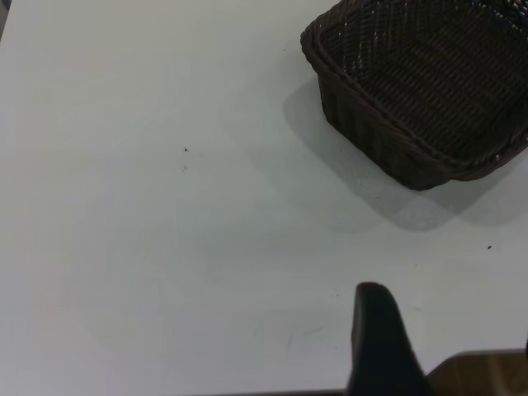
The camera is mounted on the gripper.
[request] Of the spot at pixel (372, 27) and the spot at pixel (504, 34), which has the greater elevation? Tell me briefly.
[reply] The spot at pixel (372, 27) is higher.
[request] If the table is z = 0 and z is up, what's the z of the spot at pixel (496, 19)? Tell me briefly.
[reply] It's 0.8 inches up.
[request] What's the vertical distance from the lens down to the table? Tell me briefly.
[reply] The camera is at 16.5 inches.
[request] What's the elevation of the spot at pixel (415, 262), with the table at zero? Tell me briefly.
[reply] Its height is 0.0 inches.
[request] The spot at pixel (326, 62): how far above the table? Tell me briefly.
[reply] Its height is 4.2 inches.
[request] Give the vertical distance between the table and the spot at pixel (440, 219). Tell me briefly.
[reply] It's 0.0 inches up.
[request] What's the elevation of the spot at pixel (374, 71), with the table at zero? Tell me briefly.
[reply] Its height is 0.8 inches.
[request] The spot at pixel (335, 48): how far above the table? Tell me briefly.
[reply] It's 3.0 inches up.
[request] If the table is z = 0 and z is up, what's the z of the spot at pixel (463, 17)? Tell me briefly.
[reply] Its height is 0.9 inches.
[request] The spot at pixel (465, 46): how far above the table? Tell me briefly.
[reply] It's 0.8 inches up.
